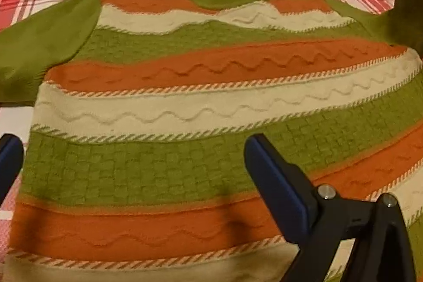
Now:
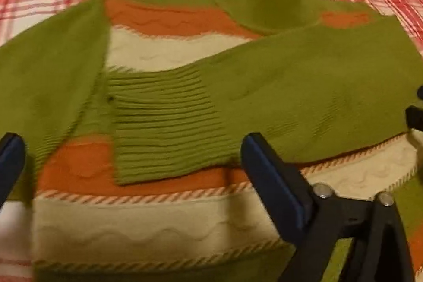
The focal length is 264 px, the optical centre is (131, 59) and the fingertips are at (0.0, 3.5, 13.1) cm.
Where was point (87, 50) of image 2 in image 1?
[85, 20]
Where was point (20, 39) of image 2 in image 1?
[37, 15]
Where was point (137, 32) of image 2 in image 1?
[120, 9]
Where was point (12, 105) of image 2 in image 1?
[30, 50]
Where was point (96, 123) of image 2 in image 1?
[87, 54]
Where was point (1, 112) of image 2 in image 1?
[22, 54]
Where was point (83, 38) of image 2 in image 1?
[83, 14]
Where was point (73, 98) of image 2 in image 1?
[72, 44]
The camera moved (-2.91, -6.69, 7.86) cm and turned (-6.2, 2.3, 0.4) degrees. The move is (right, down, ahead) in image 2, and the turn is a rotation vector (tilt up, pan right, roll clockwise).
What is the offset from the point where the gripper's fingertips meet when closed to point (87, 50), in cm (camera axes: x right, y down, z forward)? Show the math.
Same point in image 1: (85, 20)
Lens distortion: small
Without the rotation = (85, 20) rotated by (6.2, -2.3, -0.4) degrees = (72, -10)
Disparity in y = -10 - 50 = -60 px
Pixels from centre = -10 - 59 = -69 px
Depth = (focal length * move down - pixels from centre * move ahead) / disparity = (264 * (-6.69) - (-69) * 7.86) / (-60) = (-1766.16 - (-542.34)) / (-60) = -1223.82 / (-60) = 20.4 cm
Right of the camera = (x - centre x) * depth / focal length = (87 - 131) * 20.4 / 264 = -3.4 cm
Down from the camera = (y - centre y) * depth / focal length = (50 - 59) * 20.4 / 264 = -0.7 cm
Offset = (right, down, depth) - fingertips = (-3.4, -0.7, 20.4) - (0.0, 3.5, 13.1) = (-3.4, -4.2, 7.3) cm
Would the fingertips close on that exact spot? no
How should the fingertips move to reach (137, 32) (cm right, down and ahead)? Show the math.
Same point in image 1: (120, 9)
Lens distortion: small
Without the rotation = (120, 9) rotated by (6.2, -2.3, -0.4) degrees = (108, -21)
Disparity in y = -21 - 32 = -53 px
Pixels from centre = -21 - 59 = -80 px
Depth = (focal length * move down - pixels from centre * move ahead) / disparity = (264 * (-6.69) - (-80) * 7.86) / (-53) = (-1766.16 - (-628.8)) / (-53) = -1137.36 / (-53) = 21.5 cm
Right of the camera = (x - centre x) * depth / focal length = (137 - 131) * 21.5 / 264 = 0.5 cm
Down from the camera = (y - centre y) * depth / focal length = (32 - 59) * 21.5 / 264 = -2.2 cm
Offset = (right, down, depth) - fingertips = (0.5, -2.2, 21.5) - (0.0, 3.5, 13.1) = (0.5, -5.7, 8.4) cm
Would the fingertips close on that exact spot? no
